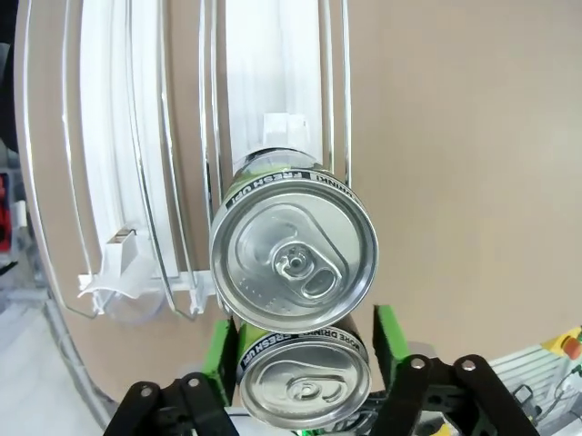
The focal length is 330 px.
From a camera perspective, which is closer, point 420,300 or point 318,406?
point 318,406

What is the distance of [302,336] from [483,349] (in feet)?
1.056

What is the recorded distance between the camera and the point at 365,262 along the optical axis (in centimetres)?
10.6

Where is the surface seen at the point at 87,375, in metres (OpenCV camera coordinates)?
(-1.034, 0.775, 1.326)

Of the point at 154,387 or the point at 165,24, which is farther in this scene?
the point at 165,24

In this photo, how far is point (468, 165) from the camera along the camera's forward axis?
0.251 m

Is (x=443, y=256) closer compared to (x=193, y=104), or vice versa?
(x=193, y=104)

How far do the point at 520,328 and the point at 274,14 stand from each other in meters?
0.416

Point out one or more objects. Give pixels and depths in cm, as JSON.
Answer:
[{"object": "dispenser", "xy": [274, 91], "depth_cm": 21.6}]

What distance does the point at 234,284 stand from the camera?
4.21 inches

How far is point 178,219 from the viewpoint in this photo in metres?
0.242

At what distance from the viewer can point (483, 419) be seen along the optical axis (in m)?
0.070

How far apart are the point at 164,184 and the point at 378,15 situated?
0.206m

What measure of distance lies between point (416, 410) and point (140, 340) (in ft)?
0.926

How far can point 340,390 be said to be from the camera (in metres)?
0.116

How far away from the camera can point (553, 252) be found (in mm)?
289

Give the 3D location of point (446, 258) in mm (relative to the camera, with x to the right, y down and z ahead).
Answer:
(141, 32, 277)

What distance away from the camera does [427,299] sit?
0.290m
